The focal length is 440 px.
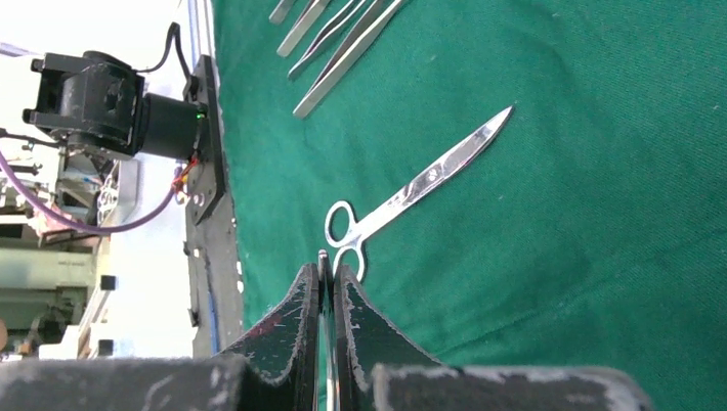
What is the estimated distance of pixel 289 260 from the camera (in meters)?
0.30

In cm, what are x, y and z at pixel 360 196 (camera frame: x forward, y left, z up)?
(24.8, 0.2, 0.5)

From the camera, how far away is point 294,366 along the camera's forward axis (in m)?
0.07

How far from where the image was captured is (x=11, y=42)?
2.177 ft

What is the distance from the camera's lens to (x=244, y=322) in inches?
13.34

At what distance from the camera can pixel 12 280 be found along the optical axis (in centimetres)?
396.6

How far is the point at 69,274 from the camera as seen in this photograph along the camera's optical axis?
428.1 centimetres

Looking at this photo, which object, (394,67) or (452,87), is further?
(394,67)

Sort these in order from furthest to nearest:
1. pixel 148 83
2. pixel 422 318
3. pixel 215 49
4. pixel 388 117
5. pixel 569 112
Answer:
pixel 148 83 → pixel 215 49 → pixel 388 117 → pixel 422 318 → pixel 569 112

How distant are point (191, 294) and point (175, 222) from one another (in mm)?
120

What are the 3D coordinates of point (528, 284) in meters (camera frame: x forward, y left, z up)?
(0.162, -0.059, -0.029)

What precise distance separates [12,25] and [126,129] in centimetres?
43.9

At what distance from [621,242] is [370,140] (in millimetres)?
141

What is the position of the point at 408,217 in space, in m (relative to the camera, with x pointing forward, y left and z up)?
(0.216, -0.021, -0.006)

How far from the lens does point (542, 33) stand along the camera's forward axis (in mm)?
171

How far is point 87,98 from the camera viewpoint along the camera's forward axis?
37.2 centimetres

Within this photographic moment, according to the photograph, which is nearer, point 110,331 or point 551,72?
point 551,72

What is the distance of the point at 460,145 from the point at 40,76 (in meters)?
0.38

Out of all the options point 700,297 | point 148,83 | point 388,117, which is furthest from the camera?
point 148,83

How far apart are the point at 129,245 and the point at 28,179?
2467 millimetres

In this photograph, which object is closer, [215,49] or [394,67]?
[394,67]

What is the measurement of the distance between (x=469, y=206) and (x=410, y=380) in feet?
0.53

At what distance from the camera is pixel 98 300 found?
82.5 centimetres
